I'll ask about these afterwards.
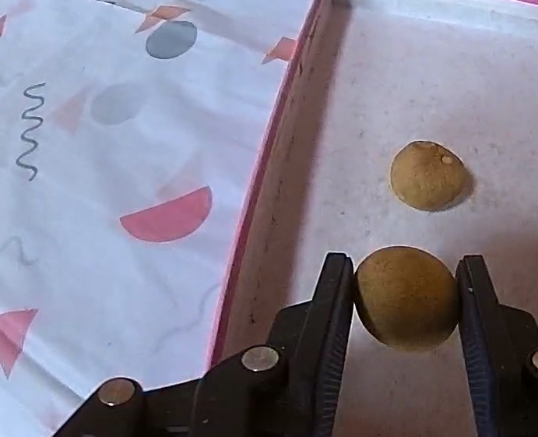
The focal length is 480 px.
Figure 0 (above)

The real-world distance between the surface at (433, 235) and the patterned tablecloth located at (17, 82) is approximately 9.4 inches.
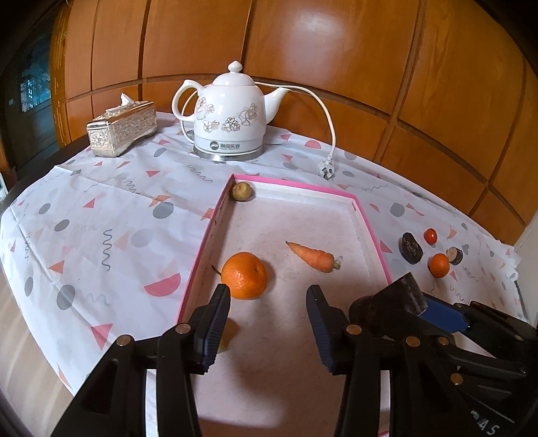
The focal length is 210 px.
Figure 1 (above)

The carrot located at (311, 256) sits 8.3 inches from the camera.
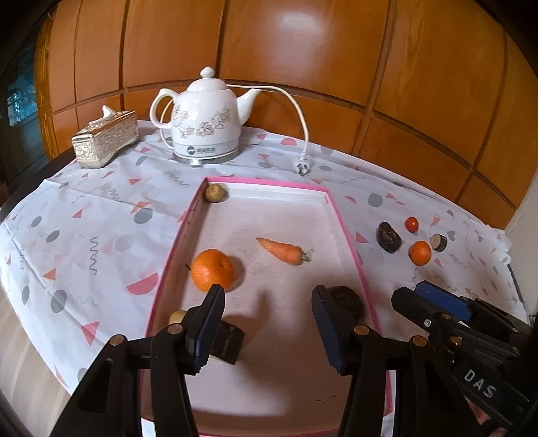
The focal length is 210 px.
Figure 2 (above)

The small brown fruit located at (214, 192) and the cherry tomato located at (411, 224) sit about 13.9 inches from each other.
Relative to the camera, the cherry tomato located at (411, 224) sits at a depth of 12.7 inches.
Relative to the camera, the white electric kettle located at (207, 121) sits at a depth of 12.8 inches.
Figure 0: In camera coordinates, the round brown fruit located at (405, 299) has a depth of 4.2 inches.
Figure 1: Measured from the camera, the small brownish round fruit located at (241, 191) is 10.6 inches away.
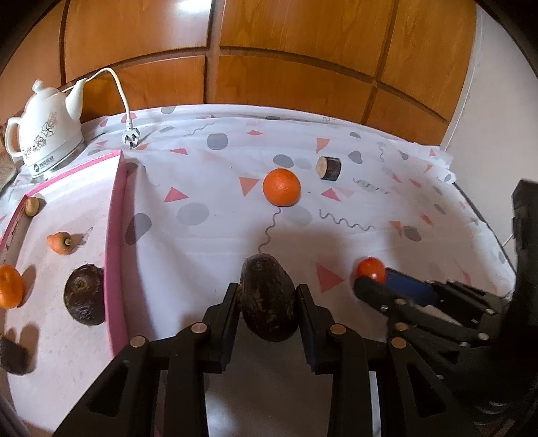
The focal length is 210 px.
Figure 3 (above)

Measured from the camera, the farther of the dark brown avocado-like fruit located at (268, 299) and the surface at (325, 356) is the dark brown avocado-like fruit located at (268, 299).
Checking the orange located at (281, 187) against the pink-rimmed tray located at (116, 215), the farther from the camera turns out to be the orange.
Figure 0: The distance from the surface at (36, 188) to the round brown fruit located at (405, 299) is 6.6 inches.
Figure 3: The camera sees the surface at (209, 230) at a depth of 6.9 inches.
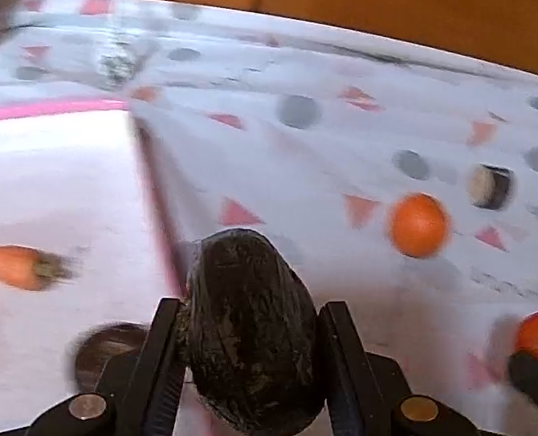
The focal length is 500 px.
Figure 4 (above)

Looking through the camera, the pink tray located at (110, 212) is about 10.7 inches away.
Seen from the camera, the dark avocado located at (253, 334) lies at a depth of 3.7 inches.
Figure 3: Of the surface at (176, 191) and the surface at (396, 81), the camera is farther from the surface at (396, 81).
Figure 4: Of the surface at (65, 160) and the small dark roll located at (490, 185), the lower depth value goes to the surface at (65, 160).
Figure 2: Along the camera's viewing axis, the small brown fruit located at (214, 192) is 10.9 inches out.
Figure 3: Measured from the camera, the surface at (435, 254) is 7.9 inches away.
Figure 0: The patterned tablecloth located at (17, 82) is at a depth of 9.6 inches.
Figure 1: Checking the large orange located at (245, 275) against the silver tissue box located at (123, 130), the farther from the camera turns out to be the silver tissue box.
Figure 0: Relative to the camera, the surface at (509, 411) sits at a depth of 2.7 inches.
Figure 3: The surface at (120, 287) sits 4.5 inches from the camera.
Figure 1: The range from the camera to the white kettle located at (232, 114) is 12.4 inches.
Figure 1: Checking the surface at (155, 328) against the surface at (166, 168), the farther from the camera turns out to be the surface at (166, 168).
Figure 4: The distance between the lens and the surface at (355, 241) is 12.0 inches.
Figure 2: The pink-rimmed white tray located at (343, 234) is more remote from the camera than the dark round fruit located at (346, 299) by 2.6 inches.
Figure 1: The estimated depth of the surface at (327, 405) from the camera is 4.6 inches.
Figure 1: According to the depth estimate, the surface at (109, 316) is 5.5 inches from the camera.
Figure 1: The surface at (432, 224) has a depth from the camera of 13.0 inches.
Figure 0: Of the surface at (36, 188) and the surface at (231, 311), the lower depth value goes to the surface at (231, 311).
